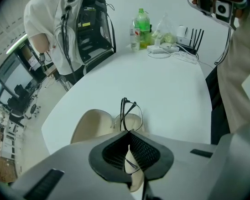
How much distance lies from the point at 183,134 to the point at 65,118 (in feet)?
1.271

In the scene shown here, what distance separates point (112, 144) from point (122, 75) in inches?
10.42

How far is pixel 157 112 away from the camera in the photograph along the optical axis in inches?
7.06

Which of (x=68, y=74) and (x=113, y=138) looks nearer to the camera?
(x=113, y=138)

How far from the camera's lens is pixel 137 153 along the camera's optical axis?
83 millimetres

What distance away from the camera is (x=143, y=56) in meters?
0.362

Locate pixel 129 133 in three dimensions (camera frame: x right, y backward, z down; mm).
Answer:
(7, -99, 51)

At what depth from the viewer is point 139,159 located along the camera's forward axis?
0.080 metres

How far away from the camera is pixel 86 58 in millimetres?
316

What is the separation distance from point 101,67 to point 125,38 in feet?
2.202

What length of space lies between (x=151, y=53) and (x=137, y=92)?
33.4cm

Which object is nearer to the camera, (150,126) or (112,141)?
(112,141)

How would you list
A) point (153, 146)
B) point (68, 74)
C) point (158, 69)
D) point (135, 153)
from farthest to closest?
point (68, 74) → point (158, 69) → point (135, 153) → point (153, 146)

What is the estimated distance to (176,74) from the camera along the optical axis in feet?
0.809

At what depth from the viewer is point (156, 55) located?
35.3 centimetres

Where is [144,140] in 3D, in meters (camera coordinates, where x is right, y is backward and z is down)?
(0.022, -0.073, 0.048)

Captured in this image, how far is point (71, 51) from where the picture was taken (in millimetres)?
237
